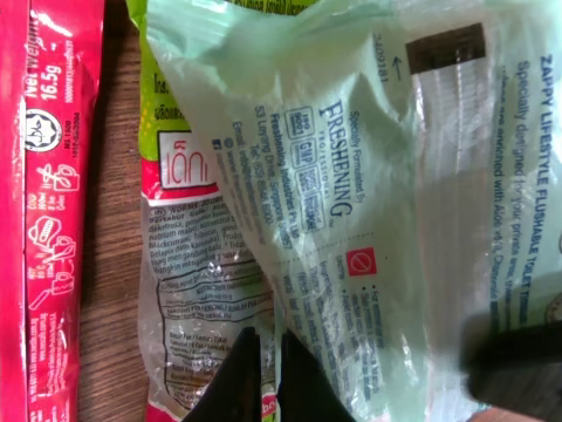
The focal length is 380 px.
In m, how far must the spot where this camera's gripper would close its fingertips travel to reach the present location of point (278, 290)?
0.025

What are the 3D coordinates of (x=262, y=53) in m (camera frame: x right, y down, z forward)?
(-0.003, -0.028, 0.068)

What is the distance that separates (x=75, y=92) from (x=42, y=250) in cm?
3.3

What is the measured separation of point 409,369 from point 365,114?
6.1cm

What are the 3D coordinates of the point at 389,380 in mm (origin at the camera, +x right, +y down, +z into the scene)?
(26, 40, 90)

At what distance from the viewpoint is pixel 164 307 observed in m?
0.091

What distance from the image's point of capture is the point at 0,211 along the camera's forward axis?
0.233 feet

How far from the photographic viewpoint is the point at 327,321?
0.082m

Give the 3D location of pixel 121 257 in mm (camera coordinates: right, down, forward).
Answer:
(-41, 12, 96)

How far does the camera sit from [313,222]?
0.241 ft

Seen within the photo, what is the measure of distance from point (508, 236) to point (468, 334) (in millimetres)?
25

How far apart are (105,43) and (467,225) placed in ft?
0.278

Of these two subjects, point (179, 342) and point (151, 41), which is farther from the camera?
point (179, 342)

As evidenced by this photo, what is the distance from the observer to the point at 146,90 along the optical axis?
70 mm

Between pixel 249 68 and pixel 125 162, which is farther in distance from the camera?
pixel 125 162

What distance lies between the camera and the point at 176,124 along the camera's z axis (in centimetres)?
7.3

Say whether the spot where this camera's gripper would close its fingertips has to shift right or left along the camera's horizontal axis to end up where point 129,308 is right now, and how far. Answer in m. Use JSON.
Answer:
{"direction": "left", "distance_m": 0.038}

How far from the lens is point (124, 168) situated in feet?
0.295

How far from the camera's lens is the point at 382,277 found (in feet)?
0.265

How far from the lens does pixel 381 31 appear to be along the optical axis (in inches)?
2.49

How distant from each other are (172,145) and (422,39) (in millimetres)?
49

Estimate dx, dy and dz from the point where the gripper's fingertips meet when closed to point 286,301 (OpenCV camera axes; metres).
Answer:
(0.004, -0.015, -0.017)

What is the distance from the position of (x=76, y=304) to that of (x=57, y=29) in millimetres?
58

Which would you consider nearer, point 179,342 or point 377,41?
point 377,41
